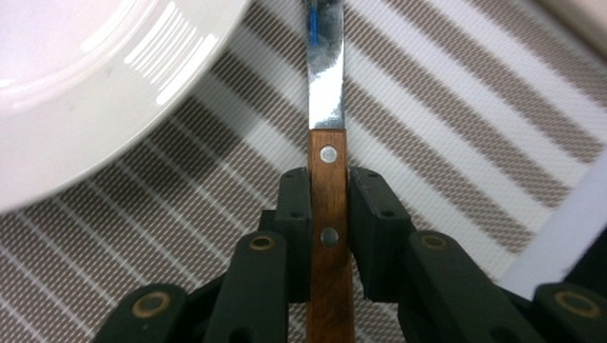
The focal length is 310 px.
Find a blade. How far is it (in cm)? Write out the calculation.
Pixel: (322, 107)
Endpoints: (308, 64), (342, 64)
Apparent size = 342 - 308 = 34 px
Physical size ≈ 1.1 cm
Distance = focal length × physical size / apparent size = 310 × 1.1 / 34 = 10.0 cm
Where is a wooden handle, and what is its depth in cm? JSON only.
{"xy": [331, 306], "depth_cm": 8.7}
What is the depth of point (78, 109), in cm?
9.9
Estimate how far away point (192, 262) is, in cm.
11.9
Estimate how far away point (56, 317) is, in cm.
11.6
